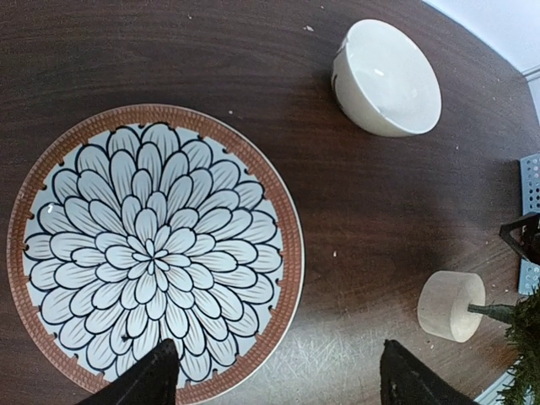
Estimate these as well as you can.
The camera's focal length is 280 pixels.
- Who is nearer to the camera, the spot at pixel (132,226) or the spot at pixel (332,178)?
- the spot at pixel (132,226)
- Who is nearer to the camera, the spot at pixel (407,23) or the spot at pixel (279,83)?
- the spot at pixel (279,83)
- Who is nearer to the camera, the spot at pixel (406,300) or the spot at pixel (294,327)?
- the spot at pixel (294,327)
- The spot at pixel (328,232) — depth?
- 9.8 in
